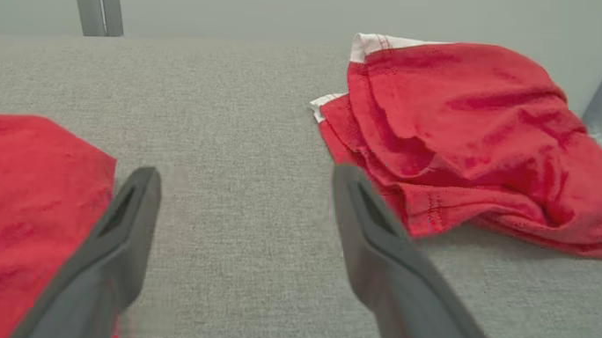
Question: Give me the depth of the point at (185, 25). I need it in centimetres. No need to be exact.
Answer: About 74 centimetres.

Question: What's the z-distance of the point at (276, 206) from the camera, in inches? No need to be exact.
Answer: Somewhere near 10 inches.

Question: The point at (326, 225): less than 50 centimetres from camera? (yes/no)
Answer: Yes.

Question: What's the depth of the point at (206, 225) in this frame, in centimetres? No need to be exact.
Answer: Roughly 24 centimetres.

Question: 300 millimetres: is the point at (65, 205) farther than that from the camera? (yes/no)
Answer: No.

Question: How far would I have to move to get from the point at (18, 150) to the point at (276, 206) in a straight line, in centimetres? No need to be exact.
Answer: Around 14 centimetres, point to point.

